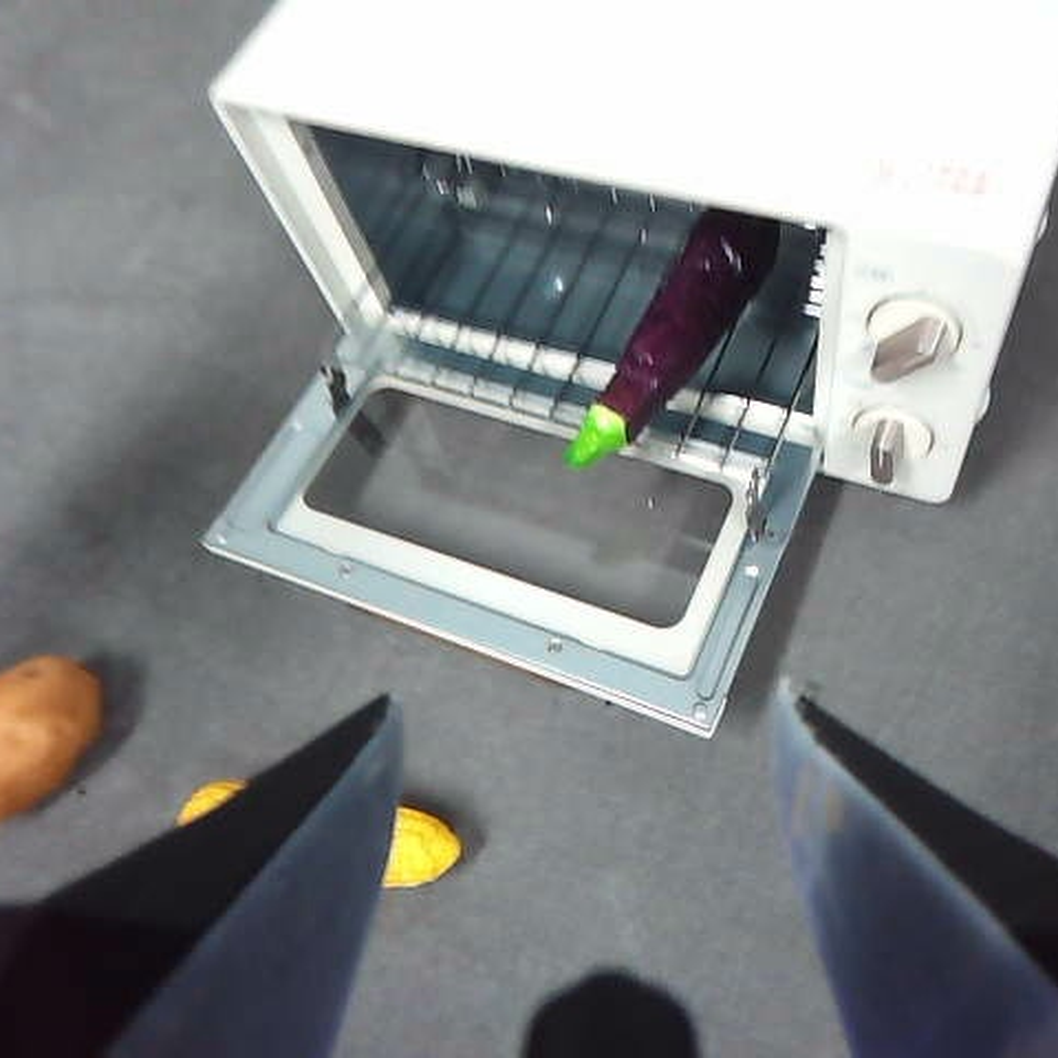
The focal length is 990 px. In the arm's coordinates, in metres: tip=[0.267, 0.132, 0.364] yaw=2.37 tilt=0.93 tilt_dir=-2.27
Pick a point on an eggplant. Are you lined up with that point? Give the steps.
Eggplant: pixel (724, 263)
Where the gripper would land if it went straight down: (673, 1012)
Error right in the image ≈ 0.039 m
Error up in the image ≈ 0.304 m
Image right, in the arm's axes = (cos(yaw), sin(yaw)) = (cos(2.37), sin(2.37)) = (-0.717, 0.697)
Image up, in the arm's axes = (-sin(yaw), cos(yaw)) = (-0.697, -0.717)
Move = error right * image right + error up * image up = 0.039 * (-0.717, 0.697) + 0.304 * (-0.697, -0.717) = (-0.240, -0.191) m
New position = tip + move = (0.267, 0.132) + (-0.240, -0.191) = (0.027, -0.059) m
Length of the move = sqrt((-0.240)^2 + (-0.191)^2) = 0.307 m
Lined up (within 0.02 m)? 0.307 >= 0.02, so no
